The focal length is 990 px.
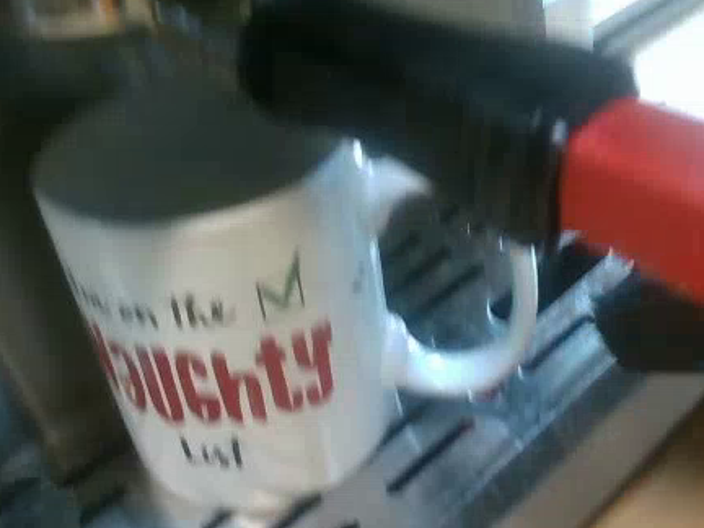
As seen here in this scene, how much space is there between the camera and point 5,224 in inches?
10.70

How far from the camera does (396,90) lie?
0.160 meters

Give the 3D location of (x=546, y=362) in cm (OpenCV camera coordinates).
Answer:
(6.2, 3.1, 30.9)

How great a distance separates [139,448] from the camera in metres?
0.282

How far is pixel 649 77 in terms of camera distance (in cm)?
56.4

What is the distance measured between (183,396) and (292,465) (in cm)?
3.8

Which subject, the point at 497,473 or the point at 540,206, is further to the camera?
the point at 497,473

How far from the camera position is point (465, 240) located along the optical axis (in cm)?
36.9

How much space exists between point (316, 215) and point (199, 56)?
49 millimetres

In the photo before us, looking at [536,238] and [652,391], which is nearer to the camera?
[536,238]

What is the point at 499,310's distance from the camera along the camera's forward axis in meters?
0.334

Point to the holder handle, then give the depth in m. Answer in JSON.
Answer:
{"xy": [569, 150], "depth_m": 0.139}

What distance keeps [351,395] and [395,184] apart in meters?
0.058

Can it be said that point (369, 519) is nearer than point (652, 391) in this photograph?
Yes

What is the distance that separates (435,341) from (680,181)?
200 mm

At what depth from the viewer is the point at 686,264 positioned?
13.1 centimetres

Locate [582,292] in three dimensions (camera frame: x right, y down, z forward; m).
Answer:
(0.079, 0.010, 0.334)

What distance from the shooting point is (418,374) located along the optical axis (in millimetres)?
286
